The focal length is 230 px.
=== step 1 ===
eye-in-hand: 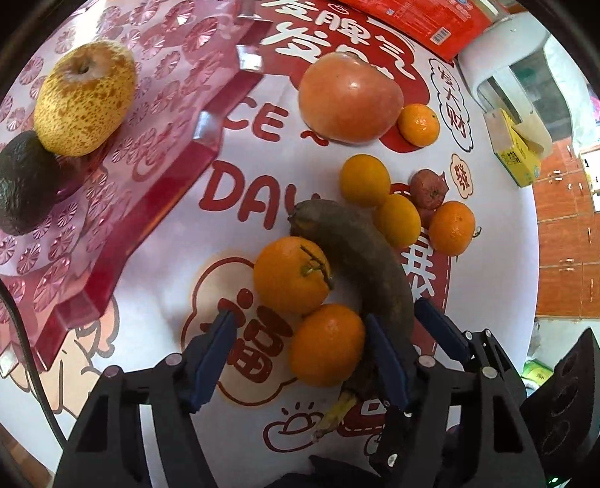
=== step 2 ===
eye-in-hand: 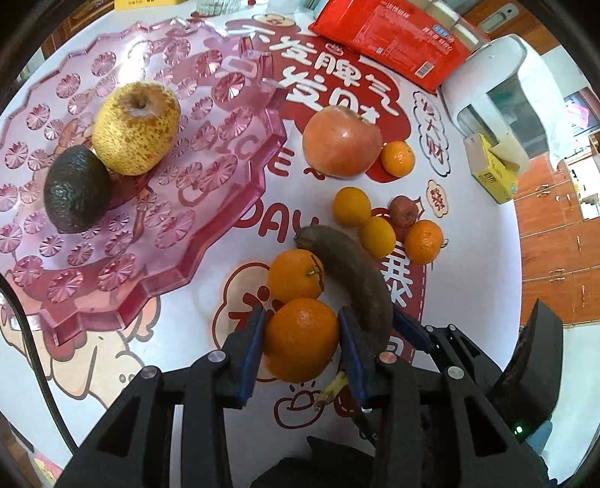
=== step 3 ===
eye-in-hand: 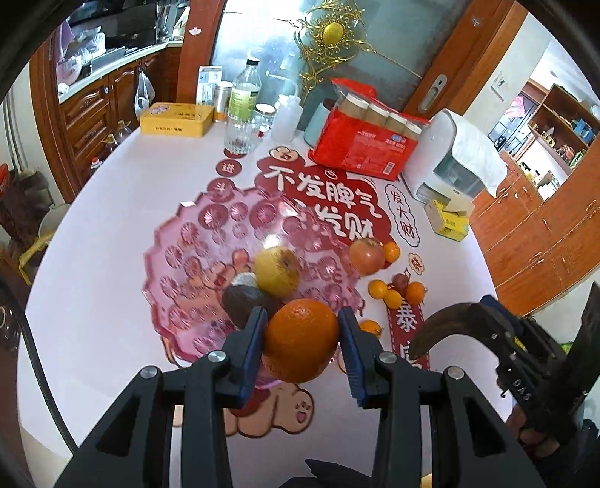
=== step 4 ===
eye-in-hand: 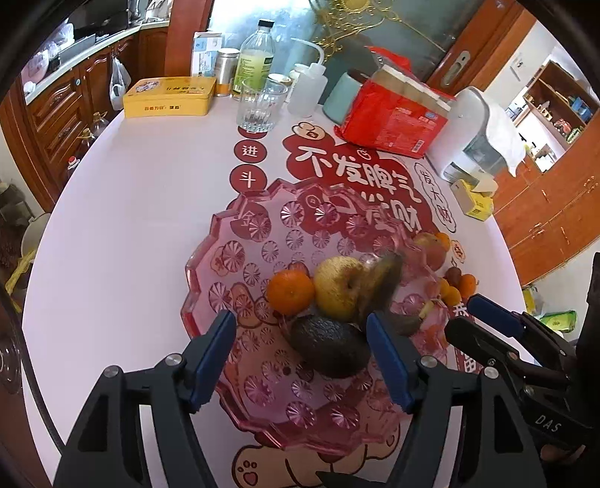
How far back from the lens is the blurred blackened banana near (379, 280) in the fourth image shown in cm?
16.4
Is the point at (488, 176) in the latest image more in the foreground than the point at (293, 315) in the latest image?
no
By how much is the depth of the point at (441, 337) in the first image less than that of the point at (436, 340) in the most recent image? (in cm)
8.2
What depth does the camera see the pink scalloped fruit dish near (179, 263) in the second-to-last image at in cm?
27.5
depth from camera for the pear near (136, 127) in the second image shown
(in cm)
10.1
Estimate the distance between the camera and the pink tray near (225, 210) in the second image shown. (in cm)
10.4
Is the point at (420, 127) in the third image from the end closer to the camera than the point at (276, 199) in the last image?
no
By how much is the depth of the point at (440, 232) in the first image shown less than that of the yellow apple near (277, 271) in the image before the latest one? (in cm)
13.1
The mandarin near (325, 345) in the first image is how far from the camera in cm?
10.1
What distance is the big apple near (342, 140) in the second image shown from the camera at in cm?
17.0
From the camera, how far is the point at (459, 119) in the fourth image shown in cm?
44.6
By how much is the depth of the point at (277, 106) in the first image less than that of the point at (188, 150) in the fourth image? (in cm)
17.0
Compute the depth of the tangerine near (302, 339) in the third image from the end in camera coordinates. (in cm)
9.8
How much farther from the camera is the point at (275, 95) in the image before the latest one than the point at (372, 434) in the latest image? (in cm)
43.6
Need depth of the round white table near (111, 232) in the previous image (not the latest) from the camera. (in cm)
29.3
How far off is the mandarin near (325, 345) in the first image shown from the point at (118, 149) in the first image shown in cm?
16.5
